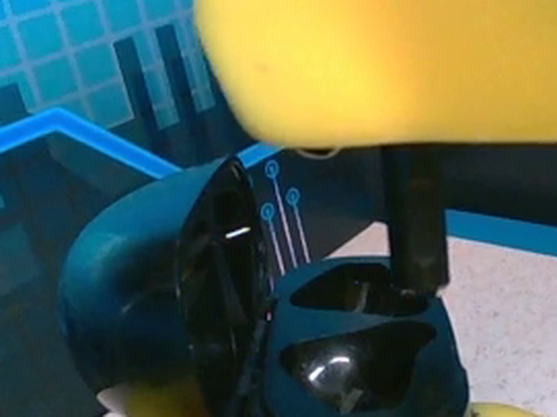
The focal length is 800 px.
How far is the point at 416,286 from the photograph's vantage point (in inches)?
3.09

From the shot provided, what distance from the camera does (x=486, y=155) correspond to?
0.876 m

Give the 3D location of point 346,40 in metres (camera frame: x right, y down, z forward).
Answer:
(0.005, -0.013, 0.060)

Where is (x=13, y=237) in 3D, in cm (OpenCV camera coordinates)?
(-20.2, 2.1, 63.8)

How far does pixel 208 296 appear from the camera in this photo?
0.251 feet

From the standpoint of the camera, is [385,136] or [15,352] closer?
[385,136]

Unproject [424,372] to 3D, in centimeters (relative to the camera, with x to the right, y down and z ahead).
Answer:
(1.3, 1.5, 7.2)

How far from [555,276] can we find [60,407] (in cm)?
45.5

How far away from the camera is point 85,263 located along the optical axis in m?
0.071

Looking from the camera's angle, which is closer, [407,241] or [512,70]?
[512,70]

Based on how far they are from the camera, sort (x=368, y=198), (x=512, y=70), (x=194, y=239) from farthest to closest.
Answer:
(x=368, y=198)
(x=194, y=239)
(x=512, y=70)

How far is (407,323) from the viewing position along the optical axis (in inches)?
3.09

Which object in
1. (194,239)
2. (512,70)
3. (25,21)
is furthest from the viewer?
(25,21)

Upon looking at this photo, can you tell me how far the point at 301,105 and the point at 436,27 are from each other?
0.013 metres

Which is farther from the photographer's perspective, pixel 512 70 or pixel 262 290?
pixel 262 290

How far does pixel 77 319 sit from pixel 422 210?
0.032 meters

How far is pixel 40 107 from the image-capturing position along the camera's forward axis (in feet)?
2.087

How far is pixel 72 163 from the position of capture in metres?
0.662

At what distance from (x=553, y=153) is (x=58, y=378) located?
521mm

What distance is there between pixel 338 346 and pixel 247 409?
10 millimetres

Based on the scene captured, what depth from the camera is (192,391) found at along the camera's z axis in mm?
67

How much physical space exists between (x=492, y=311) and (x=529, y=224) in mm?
186

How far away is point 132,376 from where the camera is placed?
0.068m
